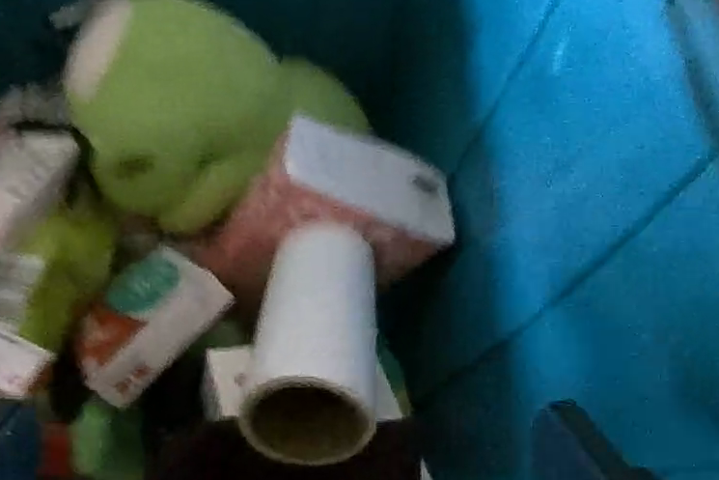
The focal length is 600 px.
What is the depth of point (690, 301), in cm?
11.8
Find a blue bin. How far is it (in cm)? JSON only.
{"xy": [589, 113], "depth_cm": 17.1}
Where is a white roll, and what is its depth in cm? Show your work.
Location: (314, 345)
Endpoints: (254, 343), (376, 345)
Span in pixels = sqrt((376 - 254)^2 + (345 - 343)^2) = 122 px
Actual span: about 4.4 cm
Depth = focal length * actual span / span in pixels = 600 * 4.4 / 122 = 21.6 cm
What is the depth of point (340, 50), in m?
0.397
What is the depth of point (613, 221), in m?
0.155
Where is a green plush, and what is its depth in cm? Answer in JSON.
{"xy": [183, 113], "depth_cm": 28.2}
